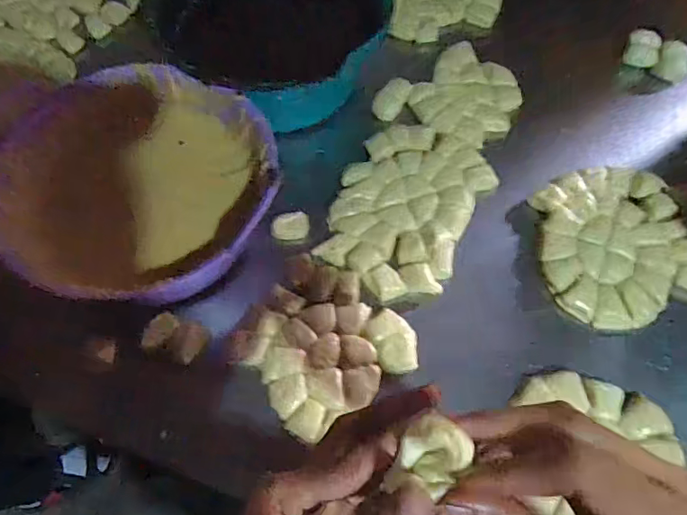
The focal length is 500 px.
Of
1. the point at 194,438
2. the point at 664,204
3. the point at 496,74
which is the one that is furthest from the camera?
the point at 496,74

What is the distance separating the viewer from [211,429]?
51.0 centimetres

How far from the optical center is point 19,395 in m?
0.953

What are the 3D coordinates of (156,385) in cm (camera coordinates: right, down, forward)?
(-19.5, 13.4, 51.7)

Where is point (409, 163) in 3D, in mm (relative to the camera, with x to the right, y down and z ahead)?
(83, -119, 645)

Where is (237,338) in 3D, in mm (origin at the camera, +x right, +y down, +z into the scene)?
(-114, 87, 535)

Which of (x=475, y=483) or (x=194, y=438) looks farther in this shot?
(x=194, y=438)

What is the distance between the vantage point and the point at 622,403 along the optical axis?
0.514 meters

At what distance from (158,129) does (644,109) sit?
64.5 cm

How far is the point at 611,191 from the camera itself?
0.628 m

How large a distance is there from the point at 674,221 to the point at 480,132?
0.817 ft

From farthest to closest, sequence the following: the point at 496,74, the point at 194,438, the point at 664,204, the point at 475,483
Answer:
the point at 496,74
the point at 664,204
the point at 194,438
the point at 475,483

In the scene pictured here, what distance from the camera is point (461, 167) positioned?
64.1cm

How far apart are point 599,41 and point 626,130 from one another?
13.7cm

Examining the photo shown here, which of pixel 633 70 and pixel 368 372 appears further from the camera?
pixel 633 70

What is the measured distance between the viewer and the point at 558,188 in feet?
2.033

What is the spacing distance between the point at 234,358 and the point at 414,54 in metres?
0.519

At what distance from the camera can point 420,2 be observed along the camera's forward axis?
0.760 m

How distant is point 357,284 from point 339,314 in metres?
0.043

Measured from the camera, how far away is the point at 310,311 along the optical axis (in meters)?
0.543

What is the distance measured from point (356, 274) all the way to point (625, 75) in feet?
1.634

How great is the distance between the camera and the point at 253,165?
56.5 cm

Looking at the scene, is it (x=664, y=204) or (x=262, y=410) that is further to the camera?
(x=664, y=204)
